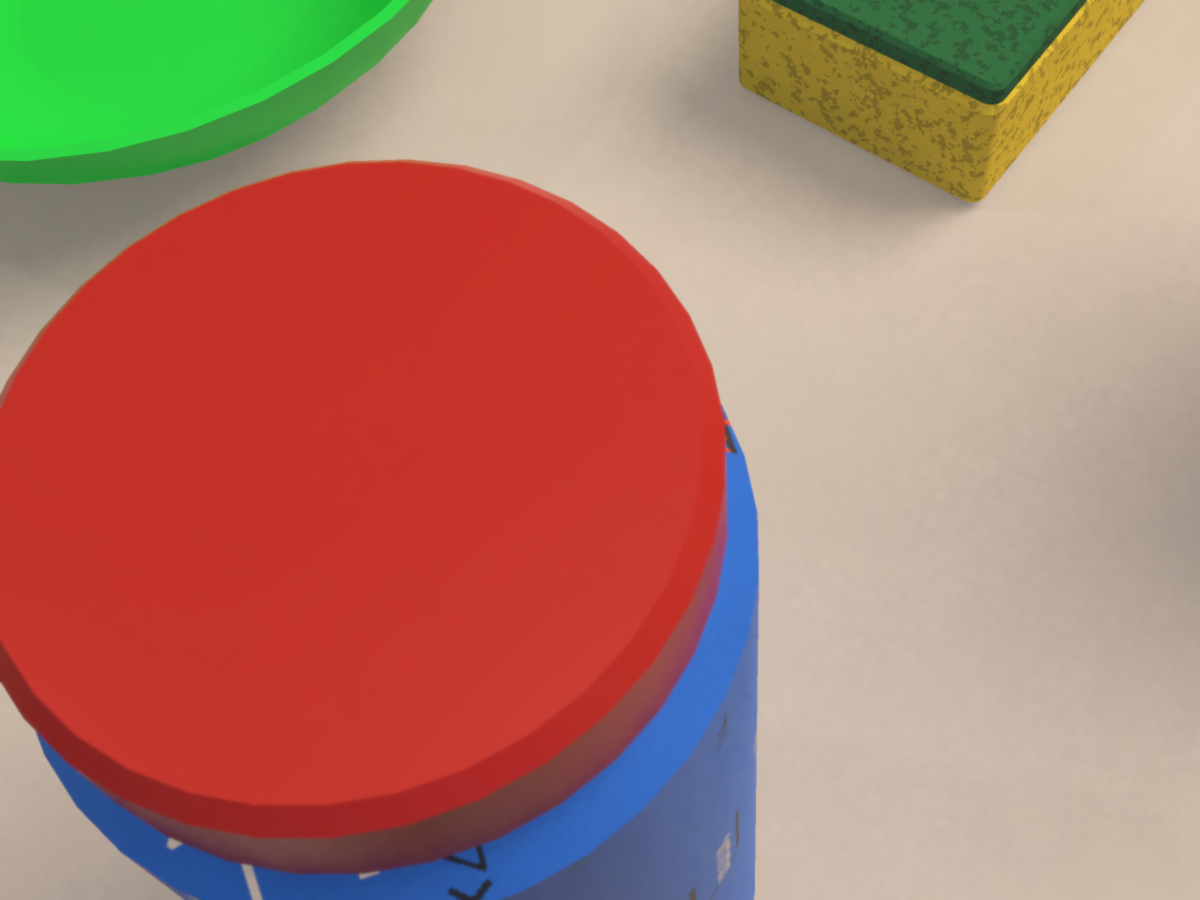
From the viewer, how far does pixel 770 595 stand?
289mm

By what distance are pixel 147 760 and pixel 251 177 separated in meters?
0.249

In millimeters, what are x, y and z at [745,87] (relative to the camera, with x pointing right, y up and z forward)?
(33, 82, 348)

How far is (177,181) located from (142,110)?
0.021m

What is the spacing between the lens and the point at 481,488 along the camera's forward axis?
5.15 inches

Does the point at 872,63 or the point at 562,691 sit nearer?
the point at 562,691

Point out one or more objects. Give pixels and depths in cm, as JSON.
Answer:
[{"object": "jar", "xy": [386, 552], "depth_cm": 12.9}]

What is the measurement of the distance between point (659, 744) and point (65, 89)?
0.933ft

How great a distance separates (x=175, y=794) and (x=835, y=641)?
0.592ft

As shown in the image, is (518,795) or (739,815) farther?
(739,815)

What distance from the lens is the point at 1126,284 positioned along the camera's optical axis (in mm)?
316

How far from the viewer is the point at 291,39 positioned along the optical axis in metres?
0.365

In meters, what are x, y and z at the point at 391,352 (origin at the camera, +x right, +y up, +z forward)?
(-0.019, 0.009, 0.139)

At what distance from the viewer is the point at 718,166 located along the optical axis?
340 millimetres

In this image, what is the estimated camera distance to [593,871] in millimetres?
140

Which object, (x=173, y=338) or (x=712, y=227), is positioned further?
(x=712, y=227)

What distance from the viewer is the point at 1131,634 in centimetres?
27.9

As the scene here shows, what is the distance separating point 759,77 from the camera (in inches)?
13.46
